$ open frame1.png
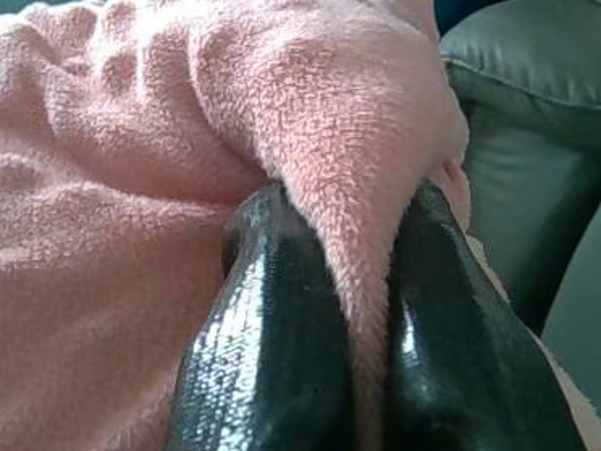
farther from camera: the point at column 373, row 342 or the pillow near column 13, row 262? The pillow near column 13, row 262.
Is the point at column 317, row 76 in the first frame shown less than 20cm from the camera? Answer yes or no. Yes.
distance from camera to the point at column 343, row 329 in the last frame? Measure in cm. 6.4cm.
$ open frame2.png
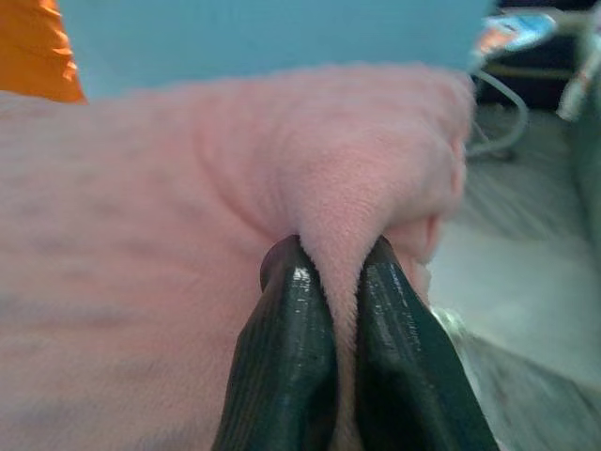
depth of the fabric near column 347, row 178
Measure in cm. 7.4cm.
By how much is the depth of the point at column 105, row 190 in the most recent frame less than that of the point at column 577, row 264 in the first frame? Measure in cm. 52.7cm.
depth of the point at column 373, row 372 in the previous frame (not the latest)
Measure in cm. 6.5cm.
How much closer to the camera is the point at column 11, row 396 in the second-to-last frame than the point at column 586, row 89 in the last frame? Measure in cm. 80.6cm.
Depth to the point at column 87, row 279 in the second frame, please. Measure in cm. 10.7cm.
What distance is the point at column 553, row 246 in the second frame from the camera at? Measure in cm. 92.1cm.
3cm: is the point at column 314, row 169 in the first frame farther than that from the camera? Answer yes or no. Yes.
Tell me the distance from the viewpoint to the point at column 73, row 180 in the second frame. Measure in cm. 14.6cm.
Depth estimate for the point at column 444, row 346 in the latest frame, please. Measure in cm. 6.1cm.
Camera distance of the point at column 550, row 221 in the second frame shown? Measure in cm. 99.4cm.
